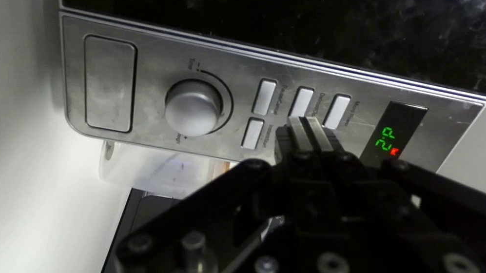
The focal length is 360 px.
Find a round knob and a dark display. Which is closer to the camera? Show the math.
Round knob: pixel (192, 107), depth ≈ 19.5 cm
Dark display: pixel (391, 132), depth ≈ 21.7 cm
Comparison: 19.5 < 21.7
Answer: round knob
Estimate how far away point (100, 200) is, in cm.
40.8
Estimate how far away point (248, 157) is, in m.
0.227
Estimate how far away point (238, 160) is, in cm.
22.9
